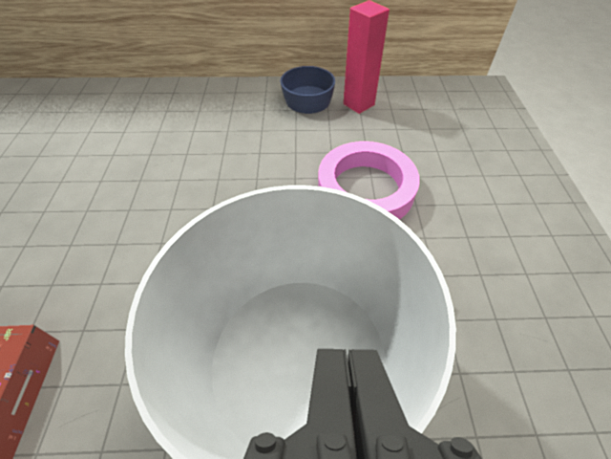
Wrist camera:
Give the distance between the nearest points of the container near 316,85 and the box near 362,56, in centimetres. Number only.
1.3
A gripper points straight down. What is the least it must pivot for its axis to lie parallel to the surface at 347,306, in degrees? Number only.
90
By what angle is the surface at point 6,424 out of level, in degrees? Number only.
90
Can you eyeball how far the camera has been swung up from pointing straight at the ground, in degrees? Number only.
37
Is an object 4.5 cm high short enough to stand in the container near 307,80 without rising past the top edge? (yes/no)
No.
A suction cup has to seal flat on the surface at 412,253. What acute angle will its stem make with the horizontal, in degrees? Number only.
1
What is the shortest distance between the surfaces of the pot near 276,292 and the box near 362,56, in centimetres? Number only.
25.6
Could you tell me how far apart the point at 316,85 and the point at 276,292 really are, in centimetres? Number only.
34.2
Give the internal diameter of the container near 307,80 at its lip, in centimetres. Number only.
7.1
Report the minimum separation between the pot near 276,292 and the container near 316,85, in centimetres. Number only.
24.8
